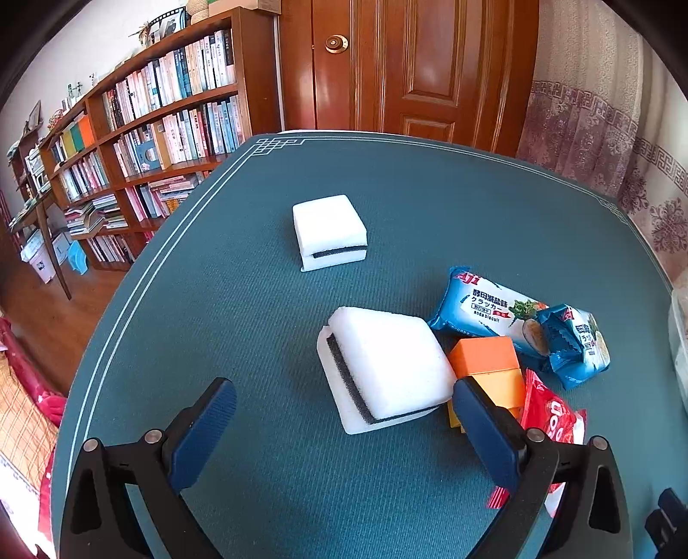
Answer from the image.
distant one of the spot at <211, 121>, the spot at <427, 307> ... the spot at <211, 121>
depth at the spot at <224, 460> ... 11.1 centimeters
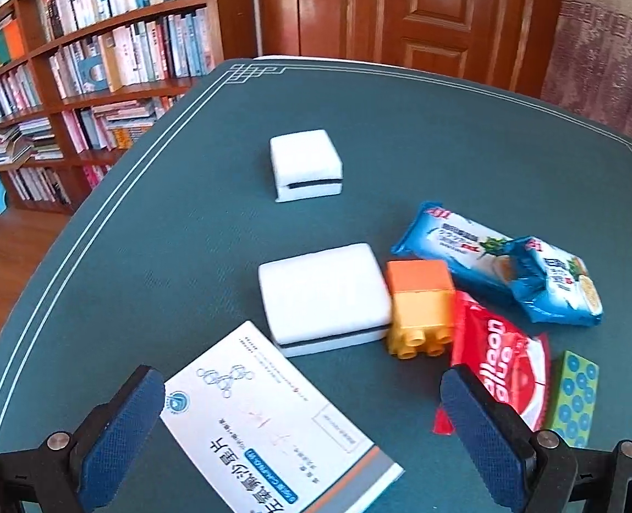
distant one of the spot at <138, 194>, the spot at <374, 335> ... the spot at <138, 194>
depth at the spot at <249, 301> ... 19.2 centimeters
